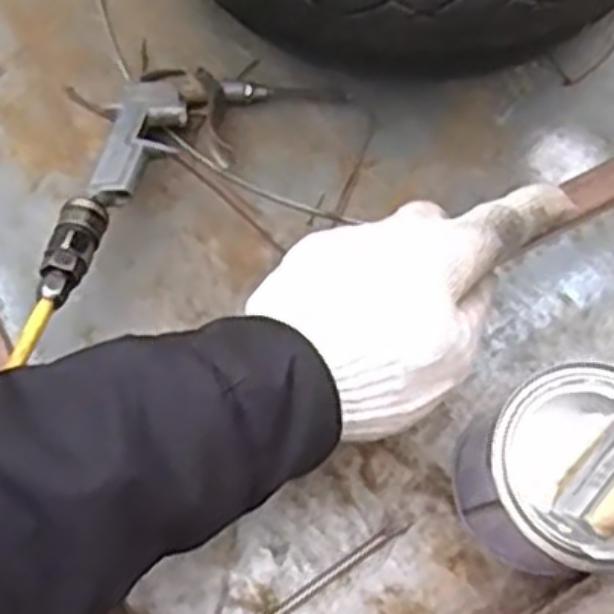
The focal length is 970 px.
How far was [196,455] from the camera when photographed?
33.3cm

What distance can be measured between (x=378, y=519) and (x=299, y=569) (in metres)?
0.049

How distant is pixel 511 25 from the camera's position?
46.7 centimetres

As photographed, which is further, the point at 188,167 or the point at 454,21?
the point at 188,167

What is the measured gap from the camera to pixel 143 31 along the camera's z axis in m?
0.587

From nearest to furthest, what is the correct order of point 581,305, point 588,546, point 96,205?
point 588,546, point 96,205, point 581,305

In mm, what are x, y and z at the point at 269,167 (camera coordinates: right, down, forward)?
(-23, -83, 574)

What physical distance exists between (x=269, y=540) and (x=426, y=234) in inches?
7.27

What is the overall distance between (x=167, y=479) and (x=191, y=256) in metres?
0.249

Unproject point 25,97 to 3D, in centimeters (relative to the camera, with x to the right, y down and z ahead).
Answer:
(-17.0, -12.6, 56.8)

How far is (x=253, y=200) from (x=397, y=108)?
4.16 inches

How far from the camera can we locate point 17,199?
0.550 m

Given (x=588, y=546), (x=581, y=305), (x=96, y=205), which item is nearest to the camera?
(x=588, y=546)

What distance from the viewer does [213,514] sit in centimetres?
34.8

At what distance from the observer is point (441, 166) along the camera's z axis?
0.580m

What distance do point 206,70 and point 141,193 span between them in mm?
85

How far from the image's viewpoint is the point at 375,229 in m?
0.444

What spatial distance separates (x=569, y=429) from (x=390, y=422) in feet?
0.366

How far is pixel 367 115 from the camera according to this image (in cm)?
58.1

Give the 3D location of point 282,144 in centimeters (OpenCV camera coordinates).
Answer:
(-1.5, -9.8, 57.8)

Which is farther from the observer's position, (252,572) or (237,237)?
(237,237)

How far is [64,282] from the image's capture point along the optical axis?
0.464m
